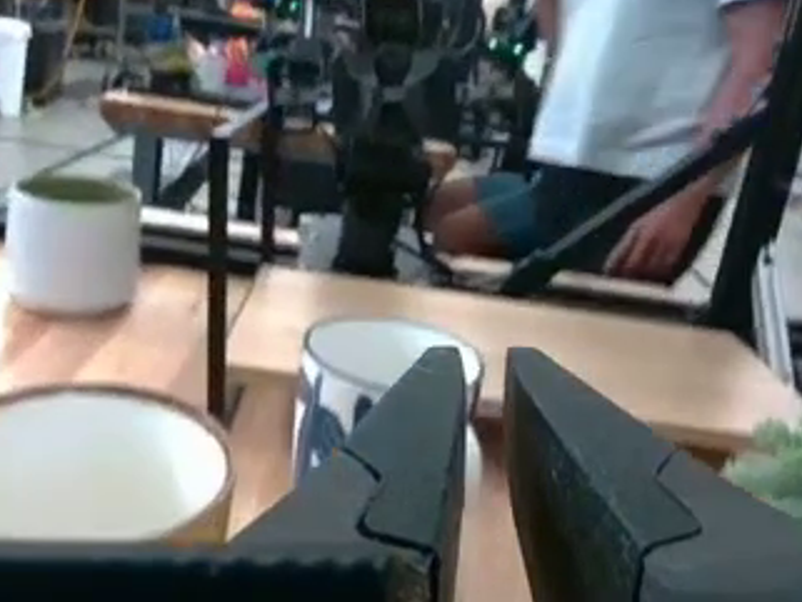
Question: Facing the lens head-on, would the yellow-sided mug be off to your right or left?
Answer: Right

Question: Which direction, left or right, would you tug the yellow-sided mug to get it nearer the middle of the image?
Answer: Right

